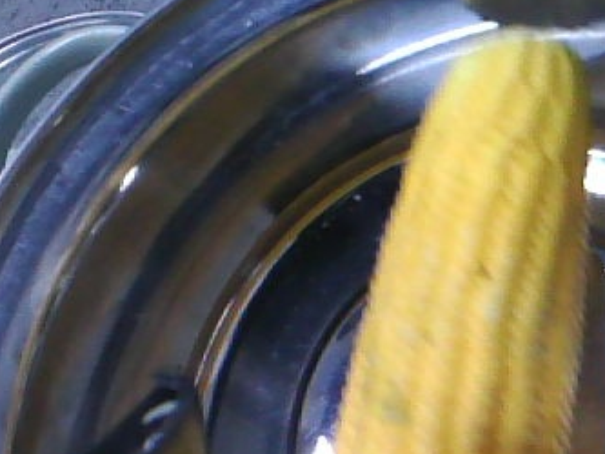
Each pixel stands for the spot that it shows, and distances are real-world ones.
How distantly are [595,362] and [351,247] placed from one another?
0.333ft

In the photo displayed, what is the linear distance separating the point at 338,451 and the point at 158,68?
0.392ft

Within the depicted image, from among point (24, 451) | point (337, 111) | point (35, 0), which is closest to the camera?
point (24, 451)

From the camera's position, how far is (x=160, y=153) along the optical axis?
9.18 inches

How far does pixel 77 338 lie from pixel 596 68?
143 mm

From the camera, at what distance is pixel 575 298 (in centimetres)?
15.1

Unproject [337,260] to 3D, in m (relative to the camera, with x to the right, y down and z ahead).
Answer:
(0.010, 0.009, 0.250)

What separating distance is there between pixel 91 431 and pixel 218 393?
35 millimetres

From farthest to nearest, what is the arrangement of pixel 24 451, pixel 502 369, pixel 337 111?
1. pixel 337 111
2. pixel 24 451
3. pixel 502 369

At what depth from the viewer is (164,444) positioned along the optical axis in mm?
98

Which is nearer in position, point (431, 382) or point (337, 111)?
point (431, 382)

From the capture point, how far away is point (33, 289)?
22.6 centimetres

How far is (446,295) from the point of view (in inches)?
5.78

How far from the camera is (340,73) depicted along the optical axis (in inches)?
9.14

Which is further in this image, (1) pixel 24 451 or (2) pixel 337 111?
(2) pixel 337 111

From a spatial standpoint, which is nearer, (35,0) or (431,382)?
(431,382)

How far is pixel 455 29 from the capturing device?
0.218m

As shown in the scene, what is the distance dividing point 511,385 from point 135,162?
12.6 cm

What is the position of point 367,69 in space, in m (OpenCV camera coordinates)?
(0.017, -0.041, 0.230)

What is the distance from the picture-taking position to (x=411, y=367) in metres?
0.144

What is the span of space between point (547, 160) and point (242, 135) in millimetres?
103

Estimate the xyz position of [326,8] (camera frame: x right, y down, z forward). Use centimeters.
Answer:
(0.6, -5.5, 22.3)

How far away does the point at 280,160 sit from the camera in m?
0.244
